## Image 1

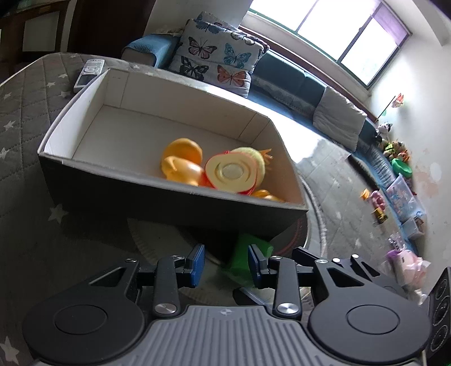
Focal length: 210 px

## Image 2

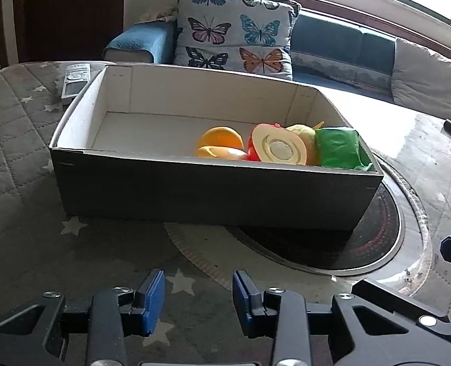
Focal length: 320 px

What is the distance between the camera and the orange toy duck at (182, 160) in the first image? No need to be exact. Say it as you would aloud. twenty centimetres
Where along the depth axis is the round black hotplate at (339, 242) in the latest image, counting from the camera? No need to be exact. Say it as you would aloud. twenty-seven centimetres
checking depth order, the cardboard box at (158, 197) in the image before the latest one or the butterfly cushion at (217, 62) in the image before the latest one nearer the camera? the cardboard box
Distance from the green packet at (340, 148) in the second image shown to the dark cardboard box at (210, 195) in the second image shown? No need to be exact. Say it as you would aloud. thirteen centimetres
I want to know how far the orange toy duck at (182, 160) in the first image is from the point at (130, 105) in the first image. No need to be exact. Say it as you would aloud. fifteen centimetres
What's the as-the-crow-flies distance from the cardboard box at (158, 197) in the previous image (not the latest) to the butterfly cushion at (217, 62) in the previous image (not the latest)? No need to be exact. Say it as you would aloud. one hundred forty-one centimetres
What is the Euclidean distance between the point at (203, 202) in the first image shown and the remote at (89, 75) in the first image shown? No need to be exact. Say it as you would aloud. thirty-six centimetres
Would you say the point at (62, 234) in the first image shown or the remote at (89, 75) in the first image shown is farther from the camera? the remote at (89, 75) in the first image shown
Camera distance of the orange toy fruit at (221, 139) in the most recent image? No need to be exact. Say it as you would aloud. twenty-nine centimetres
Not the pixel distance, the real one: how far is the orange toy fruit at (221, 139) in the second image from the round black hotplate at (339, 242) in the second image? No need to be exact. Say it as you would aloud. fourteen centimetres
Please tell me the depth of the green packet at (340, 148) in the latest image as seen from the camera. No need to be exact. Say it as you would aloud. twenty-seven centimetres
